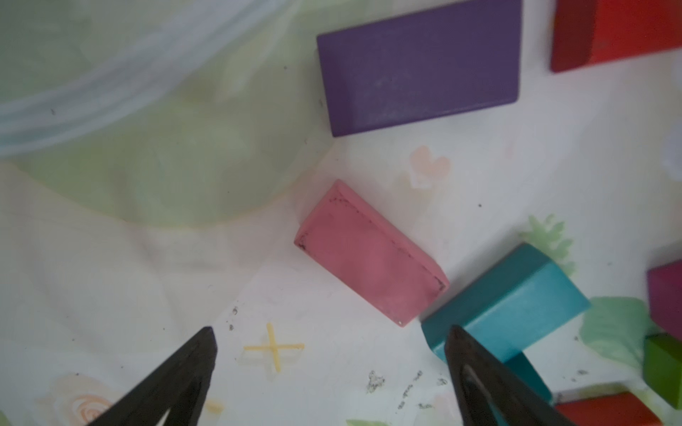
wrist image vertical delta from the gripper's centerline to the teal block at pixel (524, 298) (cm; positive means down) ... -1.3
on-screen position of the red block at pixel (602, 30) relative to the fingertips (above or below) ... above
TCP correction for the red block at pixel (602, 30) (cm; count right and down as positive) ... 7.8, -9.9
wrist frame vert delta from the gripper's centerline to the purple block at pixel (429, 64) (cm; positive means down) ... -9.1
